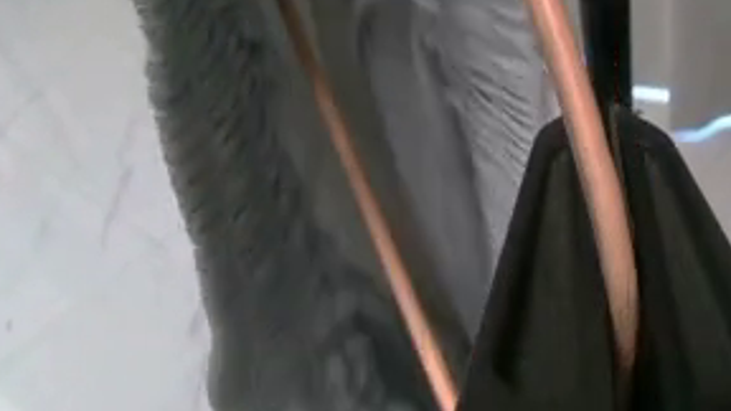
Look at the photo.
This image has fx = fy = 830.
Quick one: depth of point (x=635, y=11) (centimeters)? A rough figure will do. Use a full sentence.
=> Along the camera's viewing axis, point (x=635, y=11) is 149 centimeters out.
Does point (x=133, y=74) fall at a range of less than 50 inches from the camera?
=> no
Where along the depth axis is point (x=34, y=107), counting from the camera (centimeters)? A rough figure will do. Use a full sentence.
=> The depth of point (x=34, y=107) is 216 centimeters.
